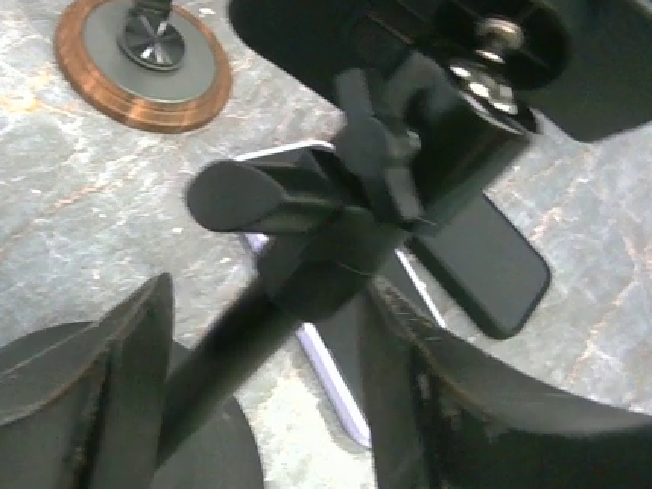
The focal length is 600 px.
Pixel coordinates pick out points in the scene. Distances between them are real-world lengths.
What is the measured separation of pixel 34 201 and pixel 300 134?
0.153 meters

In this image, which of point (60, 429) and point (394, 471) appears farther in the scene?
point (394, 471)

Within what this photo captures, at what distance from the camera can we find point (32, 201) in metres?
0.236

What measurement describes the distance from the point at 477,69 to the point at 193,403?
0.329 ft

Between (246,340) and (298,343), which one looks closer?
(246,340)

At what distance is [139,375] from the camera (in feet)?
0.360

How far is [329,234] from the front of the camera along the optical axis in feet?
0.343

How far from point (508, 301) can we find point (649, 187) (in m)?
0.268

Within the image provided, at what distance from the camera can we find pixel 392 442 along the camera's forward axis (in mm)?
111

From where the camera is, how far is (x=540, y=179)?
0.445m

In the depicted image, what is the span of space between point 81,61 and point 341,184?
0.723 ft

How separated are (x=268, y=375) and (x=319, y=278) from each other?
0.153m

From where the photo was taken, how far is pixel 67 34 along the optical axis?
0.276m

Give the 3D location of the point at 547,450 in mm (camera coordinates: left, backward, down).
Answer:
(-18, -51, 17)

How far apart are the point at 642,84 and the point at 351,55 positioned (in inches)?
2.47

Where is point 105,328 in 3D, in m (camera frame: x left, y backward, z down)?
(0.040, -0.106, 0.015)

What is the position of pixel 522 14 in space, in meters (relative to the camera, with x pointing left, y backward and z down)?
(-0.034, -0.104, -0.040)

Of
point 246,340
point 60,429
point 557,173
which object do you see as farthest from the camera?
point 557,173

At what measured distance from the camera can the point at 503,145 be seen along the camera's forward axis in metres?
0.095

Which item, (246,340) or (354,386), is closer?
(246,340)

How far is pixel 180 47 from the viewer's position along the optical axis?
30.1 centimetres

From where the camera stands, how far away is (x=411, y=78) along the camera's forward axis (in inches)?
3.96

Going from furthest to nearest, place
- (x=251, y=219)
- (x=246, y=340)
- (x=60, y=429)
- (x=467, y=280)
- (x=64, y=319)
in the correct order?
(x=467, y=280) → (x=64, y=319) → (x=246, y=340) → (x=251, y=219) → (x=60, y=429)
